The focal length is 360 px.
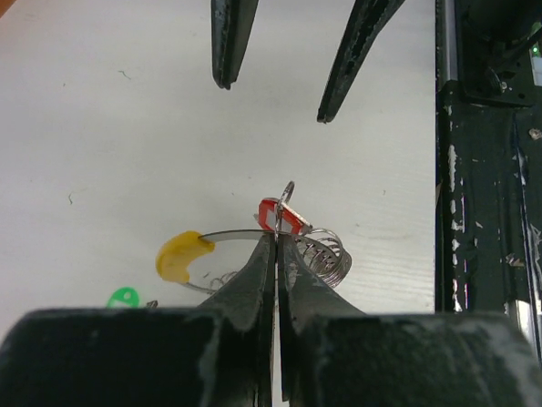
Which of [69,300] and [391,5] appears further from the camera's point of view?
[69,300]

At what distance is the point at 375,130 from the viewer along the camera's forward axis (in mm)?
326

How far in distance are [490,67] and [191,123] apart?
29.5 centimetres

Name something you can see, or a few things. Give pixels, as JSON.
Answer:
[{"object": "red tag", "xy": [267, 210]}]

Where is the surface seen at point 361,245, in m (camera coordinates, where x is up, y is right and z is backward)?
(-0.034, 0.073, -0.285)

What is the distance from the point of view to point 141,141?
1.060ft

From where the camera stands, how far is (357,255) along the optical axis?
0.282m

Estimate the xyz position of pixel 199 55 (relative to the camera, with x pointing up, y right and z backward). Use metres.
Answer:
(0.151, -0.072, -0.361)

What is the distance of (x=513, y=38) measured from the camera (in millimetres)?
336

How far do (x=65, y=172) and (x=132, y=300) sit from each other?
13.2 centimetres

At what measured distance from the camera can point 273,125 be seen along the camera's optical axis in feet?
1.076

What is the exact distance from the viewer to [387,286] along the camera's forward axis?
0.273 metres

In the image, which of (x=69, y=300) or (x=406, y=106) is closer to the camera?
(x=69, y=300)

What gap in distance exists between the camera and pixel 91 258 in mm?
283

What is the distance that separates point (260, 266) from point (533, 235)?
27.8 centimetres

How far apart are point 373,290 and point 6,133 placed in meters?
0.350

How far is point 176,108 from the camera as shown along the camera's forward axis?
33.6cm
